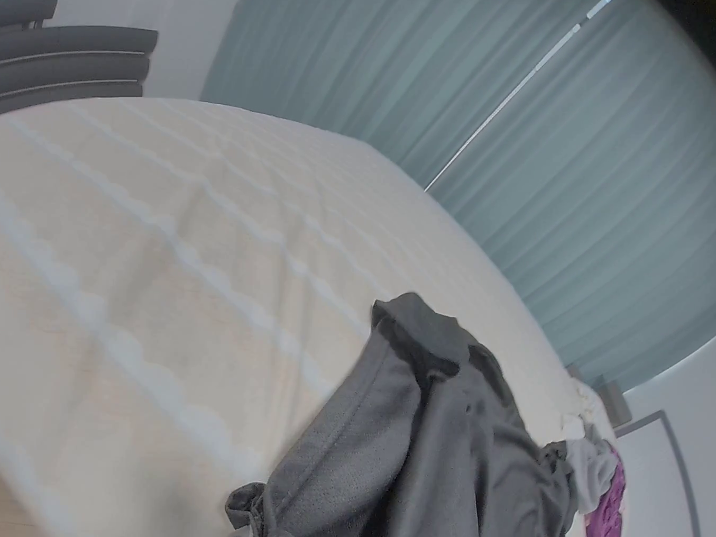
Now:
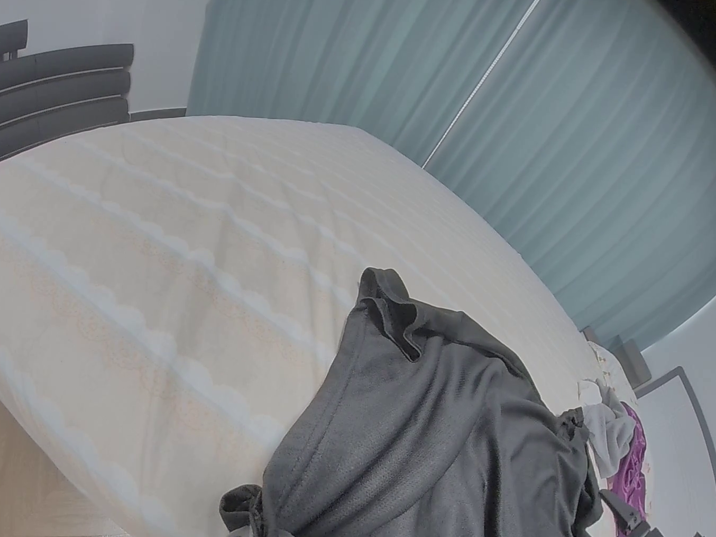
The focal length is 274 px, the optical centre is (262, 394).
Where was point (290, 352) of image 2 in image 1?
[246, 336]
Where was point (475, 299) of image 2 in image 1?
[465, 316]
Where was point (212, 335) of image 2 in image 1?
[155, 306]
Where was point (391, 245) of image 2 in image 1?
[382, 248]
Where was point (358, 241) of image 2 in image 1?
[347, 237]
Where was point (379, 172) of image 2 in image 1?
[380, 181]
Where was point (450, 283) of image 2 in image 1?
[440, 295]
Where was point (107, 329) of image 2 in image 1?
[37, 288]
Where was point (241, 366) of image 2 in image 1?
[182, 345]
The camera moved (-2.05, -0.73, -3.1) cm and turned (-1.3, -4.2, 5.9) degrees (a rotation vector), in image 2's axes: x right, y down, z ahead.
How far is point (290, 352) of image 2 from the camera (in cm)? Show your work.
In image 1: (246, 336)
Lens distortion: small
With the camera's turn undone = (246, 336) rotated by (1.3, 4.2, -5.9) degrees = (260, 331)
Disparity in x = 260 − 290 = -30 px
Pixels from centre = 260 − 262 = -2 px
Depth = (focal length × move right − pixels from centre × move ahead) / disparity = (274 × (-2.05) − (-2) × (-3.1)) / (-30) = (-561.7 − 6.2) / (-30) = -567.9 / (-30) = 18.9 cm
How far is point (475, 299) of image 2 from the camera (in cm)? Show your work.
In image 1: (465, 316)
Lens distortion: too large to triangulate
Estimated depth ≈ 34.5 cm
